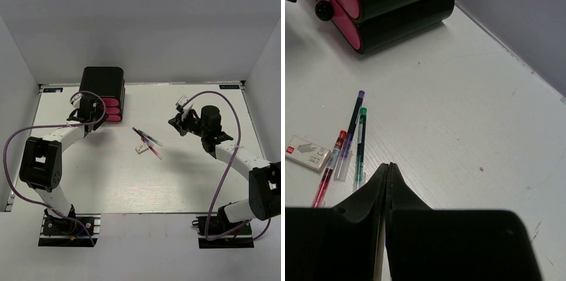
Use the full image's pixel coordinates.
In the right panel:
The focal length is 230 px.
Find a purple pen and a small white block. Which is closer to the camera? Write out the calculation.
Purple pen: at (352, 124), depth ≈ 33.3 cm
Small white block: at (306, 153), depth ≈ 29.7 cm
Depths: 29.7 < 33.3
Closer to the camera: small white block
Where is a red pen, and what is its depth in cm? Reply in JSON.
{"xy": [332, 168], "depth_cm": 30.2}
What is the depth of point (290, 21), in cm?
40.4
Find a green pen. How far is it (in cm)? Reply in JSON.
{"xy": [361, 139], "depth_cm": 32.3}
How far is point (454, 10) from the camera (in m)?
0.471
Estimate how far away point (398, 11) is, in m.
0.361
